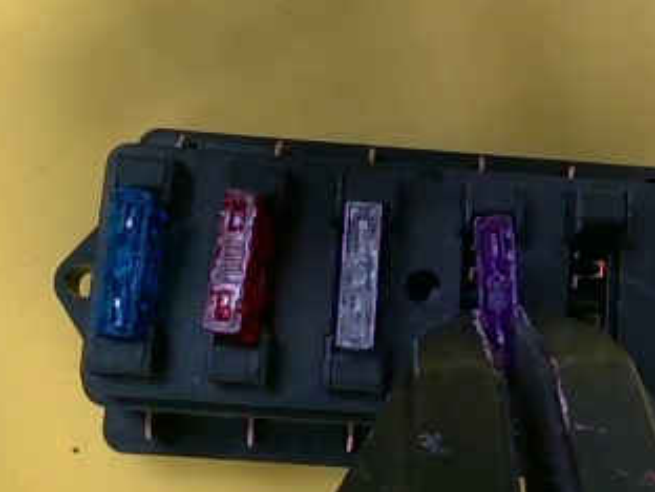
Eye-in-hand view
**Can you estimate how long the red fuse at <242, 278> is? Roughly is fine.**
~20 millimeters

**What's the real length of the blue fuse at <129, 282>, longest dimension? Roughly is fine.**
~20 millimeters

